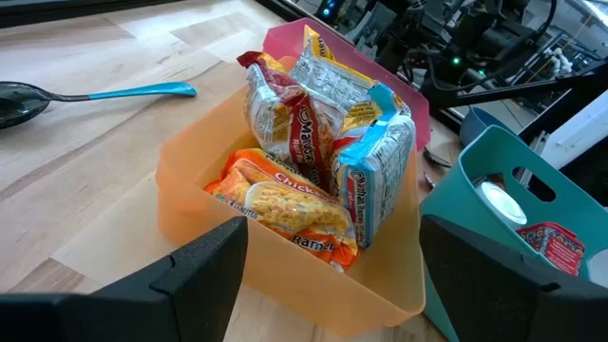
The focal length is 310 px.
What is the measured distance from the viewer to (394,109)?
0.829 ft

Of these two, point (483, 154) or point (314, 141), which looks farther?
point (483, 154)

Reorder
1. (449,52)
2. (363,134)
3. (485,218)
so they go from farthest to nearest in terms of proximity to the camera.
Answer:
1. (449,52)
2. (363,134)
3. (485,218)

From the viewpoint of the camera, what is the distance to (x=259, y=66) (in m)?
0.266

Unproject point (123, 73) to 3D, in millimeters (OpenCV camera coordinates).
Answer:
(-186, -101, 308)

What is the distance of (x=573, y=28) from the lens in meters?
3.996

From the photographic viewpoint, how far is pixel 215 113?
0.229m

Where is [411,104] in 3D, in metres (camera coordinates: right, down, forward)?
(0.184, -0.120, 0.537)

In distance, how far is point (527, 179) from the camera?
0.403 meters

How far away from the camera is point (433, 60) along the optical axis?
22.16 inches

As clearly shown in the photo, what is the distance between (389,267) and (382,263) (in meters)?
0.013

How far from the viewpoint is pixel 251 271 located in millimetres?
207

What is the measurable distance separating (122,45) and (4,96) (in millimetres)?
157

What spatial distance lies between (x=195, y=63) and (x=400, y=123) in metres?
0.276

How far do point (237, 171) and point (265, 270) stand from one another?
2.82 inches

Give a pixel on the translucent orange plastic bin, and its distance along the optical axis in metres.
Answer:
(286,276), 0.198 metres

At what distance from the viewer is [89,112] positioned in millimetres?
257

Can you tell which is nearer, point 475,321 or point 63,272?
point 475,321
